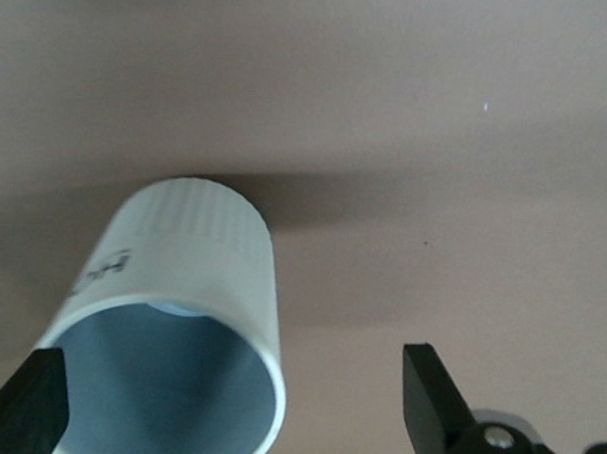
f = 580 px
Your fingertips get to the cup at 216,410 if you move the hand 1 cm left, 4 cm down and 4 cm forward.
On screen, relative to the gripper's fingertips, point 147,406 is lower.
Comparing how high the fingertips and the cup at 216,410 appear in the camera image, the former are higher.
